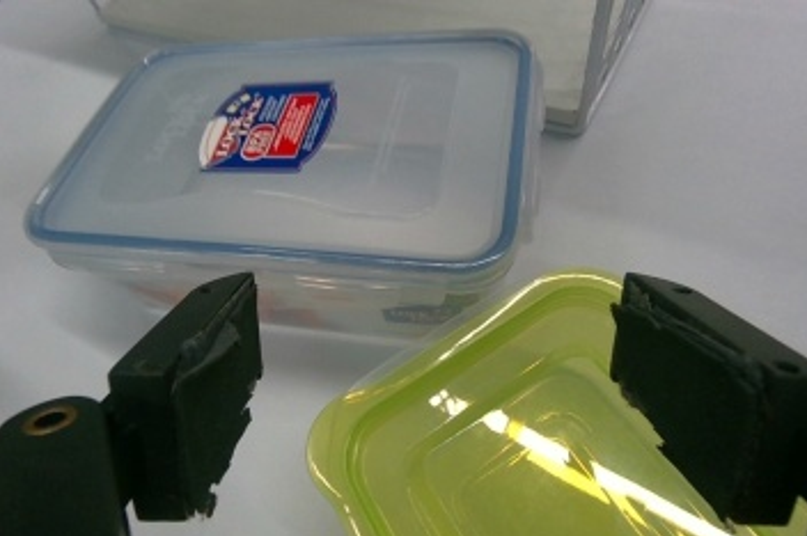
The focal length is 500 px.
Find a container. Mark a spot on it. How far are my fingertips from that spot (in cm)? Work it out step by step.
Where the fingertips would meet: pixel (433, 303), depth ≈ 11.2 cm
Container: pixel (315, 163), depth ≈ 18.9 cm
Forward = object depth - fingertip depth = 18.9 - 11.2 = 7.7 cm
Right of the fingertips ≈ -3.9 cm
Down from the fingertips ≈ -4.9 cm
Distance = sqrt(forward^2 + right^2 + down^2) = sqrt(7.7^2 + (-3.9)^2 + (-4.9)^2) = 9.9 cm
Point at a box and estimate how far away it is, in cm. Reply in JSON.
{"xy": [578, 30], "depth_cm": 28.3}
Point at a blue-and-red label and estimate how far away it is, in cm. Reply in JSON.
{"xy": [267, 129], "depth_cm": 20.5}
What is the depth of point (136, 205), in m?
0.195
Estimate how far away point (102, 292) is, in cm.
26.0
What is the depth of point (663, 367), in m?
0.084
